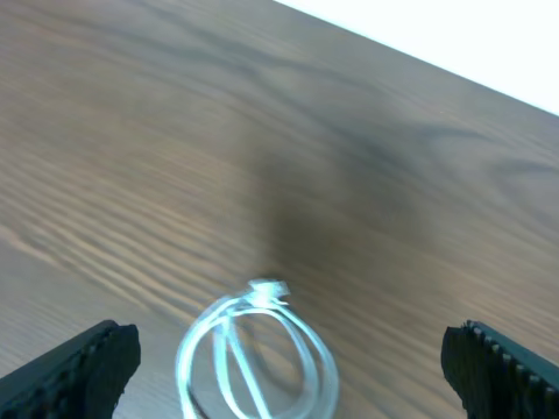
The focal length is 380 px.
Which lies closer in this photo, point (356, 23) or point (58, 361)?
point (58, 361)

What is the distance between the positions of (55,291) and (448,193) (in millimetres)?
346

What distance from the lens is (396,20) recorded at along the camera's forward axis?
38.2 centimetres

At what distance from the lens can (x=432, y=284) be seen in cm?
31.5

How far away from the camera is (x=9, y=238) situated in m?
0.312

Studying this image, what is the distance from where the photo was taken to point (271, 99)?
14.84 inches

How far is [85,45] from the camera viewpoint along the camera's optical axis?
1.277ft

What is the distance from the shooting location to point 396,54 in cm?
41.0

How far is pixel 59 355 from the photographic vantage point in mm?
72

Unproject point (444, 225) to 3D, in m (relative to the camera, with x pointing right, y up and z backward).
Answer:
(0.149, -0.014, -0.336)

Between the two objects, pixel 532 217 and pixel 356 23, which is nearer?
pixel 532 217

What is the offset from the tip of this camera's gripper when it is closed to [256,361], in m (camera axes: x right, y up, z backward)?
(-0.020, -0.081, -0.191)

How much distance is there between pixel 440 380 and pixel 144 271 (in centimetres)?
24.8

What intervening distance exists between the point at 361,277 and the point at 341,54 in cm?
24.2

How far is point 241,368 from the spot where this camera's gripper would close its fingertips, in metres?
0.210

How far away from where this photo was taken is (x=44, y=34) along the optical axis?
39.2 cm

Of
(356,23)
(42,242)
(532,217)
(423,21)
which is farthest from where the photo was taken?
(356,23)

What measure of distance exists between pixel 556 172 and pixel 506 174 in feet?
0.178

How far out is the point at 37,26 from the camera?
0.395 metres

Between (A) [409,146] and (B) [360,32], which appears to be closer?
(A) [409,146]

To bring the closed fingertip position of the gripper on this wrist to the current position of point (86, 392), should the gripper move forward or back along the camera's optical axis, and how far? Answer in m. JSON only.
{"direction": "back", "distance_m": 0.022}

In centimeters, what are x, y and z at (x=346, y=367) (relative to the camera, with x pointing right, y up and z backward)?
(5.2, -12.1, -28.8)

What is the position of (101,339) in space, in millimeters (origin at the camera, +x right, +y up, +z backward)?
(-37, -27, -81)

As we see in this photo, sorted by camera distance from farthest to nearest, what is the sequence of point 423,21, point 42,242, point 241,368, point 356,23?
point 356,23 → point 423,21 → point 42,242 → point 241,368

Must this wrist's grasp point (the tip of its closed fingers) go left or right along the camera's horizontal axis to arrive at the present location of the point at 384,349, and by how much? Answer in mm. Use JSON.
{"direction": "right", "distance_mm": 80}

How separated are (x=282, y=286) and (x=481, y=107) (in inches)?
11.12

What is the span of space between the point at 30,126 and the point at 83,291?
0.167m
